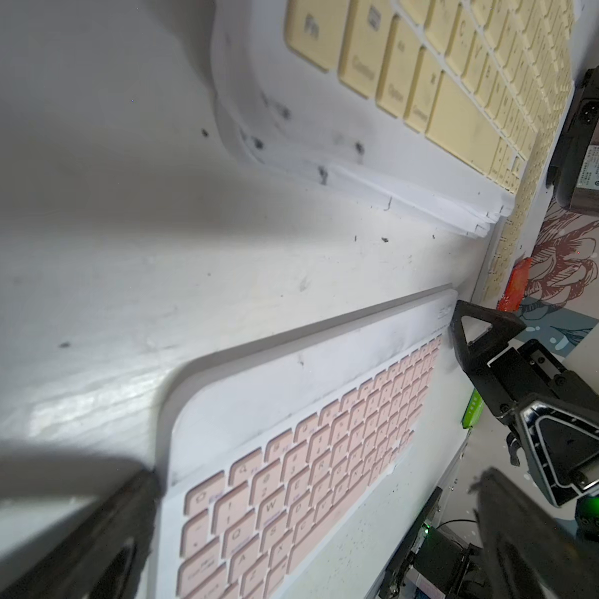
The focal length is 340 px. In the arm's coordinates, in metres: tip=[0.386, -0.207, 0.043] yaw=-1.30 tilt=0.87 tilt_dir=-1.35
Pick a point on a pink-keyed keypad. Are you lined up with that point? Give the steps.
Pink-keyed keypad: pixel (261, 512)
Spot straight below the gripper: (251, 429)
Error right in the picture ≈ -0.002 m
Error up in the picture ≈ -0.043 m
Picture right, in the arm's axes = (cos(yaw), sin(yaw)) = (cos(-1.30), sin(-1.30)) = (0.267, -0.964)
Picture up, in the arm's axes = (-sin(yaw), cos(yaw)) = (0.964, 0.267)
Move = error right × picture right + error up × picture up = -0.002 × (0.267, -0.964) + (-0.043) × (0.964, 0.267) = (-0.042, -0.010) m
Goal = tip + move = (0.386, -0.207) + (-0.042, -0.010) = (0.344, -0.217) m
Distance to move = √((-0.042)² + (-0.010)²) = 0.043 m
Lined up (within 0.02 m)? 0.043 ≥ 0.02, so no
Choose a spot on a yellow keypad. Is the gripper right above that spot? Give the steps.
Yellow keypad: pixel (311, 30)
Spot straight below the gripper: (251, 429)
Error right in the picture ≈ 0.011 m
Error up in the picture ≈ 0.099 m
Picture right, in the arm's axes = (cos(yaw), sin(yaw)) = (cos(-1.30), sin(-1.30)) = (0.267, -0.964)
Picture up, in the arm's axes = (-sin(yaw), cos(yaw)) = (0.964, 0.267)
Move = error right × picture right + error up × picture up = 0.011 × (0.267, -0.964) + 0.099 × (0.964, 0.267) = (0.098, 0.016) m
Goal = tip + move = (0.386, -0.207) + (0.098, 0.016) = (0.484, -0.191) m
Distance to move = √(0.098² + 0.016²) = 0.099 m
Lined up (within 0.02 m)? 0.099 ≥ 0.02, so no
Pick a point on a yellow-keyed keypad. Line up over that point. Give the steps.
Yellow-keyed keypad: pixel (427, 67)
Spot straight below the gripper: (251, 429)
Error right in the picture ≈ 0.060 m
Error up in the picture ≈ 0.096 m
Picture right, in the arm's axes = (cos(yaw), sin(yaw)) = (cos(-1.30), sin(-1.30)) = (0.267, -0.964)
Picture up, in the arm's axes = (-sin(yaw), cos(yaw)) = (0.964, 0.267)
Move = error right × picture right + error up × picture up = 0.060 × (0.267, -0.964) + 0.096 × (0.964, 0.267) = (0.109, -0.032) m
Goal = tip + move = (0.386, -0.207) + (0.109, -0.032) = (0.495, -0.239) m
Distance to move = √(0.109² + (-0.032)²) = 0.114 m
Lined up to begin with (within 0.02 m)? 0.114 ≥ 0.02, so no
